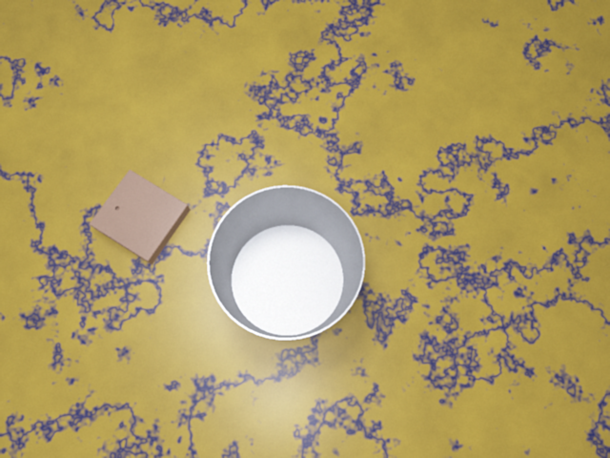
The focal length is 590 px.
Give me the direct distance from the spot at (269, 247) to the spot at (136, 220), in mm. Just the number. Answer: 150
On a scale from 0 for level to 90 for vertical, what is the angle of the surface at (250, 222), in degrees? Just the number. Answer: 82
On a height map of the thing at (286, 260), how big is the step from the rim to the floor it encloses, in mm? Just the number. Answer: 97
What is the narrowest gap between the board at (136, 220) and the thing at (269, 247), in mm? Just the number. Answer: 73
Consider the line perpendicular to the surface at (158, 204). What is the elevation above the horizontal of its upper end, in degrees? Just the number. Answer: 90
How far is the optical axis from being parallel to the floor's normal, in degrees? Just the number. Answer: 15
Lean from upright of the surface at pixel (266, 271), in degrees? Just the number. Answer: 90
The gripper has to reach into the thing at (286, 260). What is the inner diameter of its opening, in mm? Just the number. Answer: 147
